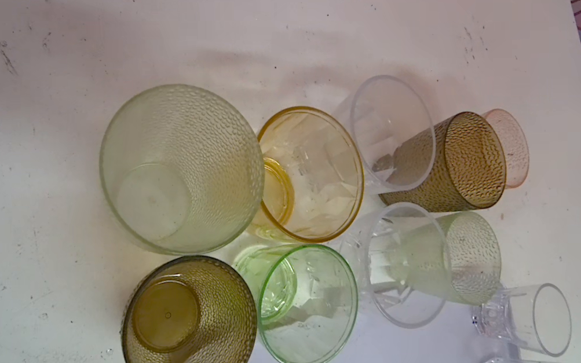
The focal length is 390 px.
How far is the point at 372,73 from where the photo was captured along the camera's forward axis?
1.358ft

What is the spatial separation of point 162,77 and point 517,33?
520mm

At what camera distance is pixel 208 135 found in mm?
229

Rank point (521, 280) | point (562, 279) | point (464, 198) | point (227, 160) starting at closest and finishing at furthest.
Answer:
point (227, 160) < point (464, 198) < point (521, 280) < point (562, 279)

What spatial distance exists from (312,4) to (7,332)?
35.3cm

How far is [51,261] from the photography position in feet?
0.813

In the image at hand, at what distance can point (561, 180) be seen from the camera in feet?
1.834

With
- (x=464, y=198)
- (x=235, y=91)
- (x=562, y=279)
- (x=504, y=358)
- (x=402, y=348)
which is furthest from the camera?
(x=562, y=279)

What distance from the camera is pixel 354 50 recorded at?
0.407m

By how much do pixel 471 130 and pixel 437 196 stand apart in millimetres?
60

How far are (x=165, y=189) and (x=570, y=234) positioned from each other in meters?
0.557

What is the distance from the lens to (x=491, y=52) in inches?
20.83

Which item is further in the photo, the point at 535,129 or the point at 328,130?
the point at 535,129

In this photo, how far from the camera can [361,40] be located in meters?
0.415

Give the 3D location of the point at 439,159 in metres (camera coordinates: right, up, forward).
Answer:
(0.120, 0.016, 0.312)

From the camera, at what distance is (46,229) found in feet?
0.820

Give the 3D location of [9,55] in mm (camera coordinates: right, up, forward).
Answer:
(-184, 77, 258)

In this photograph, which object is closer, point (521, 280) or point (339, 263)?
point (339, 263)

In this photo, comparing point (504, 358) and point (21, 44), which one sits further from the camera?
point (504, 358)

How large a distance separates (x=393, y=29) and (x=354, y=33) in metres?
0.058

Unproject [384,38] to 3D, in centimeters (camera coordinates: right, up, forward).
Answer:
(10.4, 14.6, 43.2)

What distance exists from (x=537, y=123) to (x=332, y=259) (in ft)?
1.486

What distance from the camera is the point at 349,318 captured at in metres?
0.258
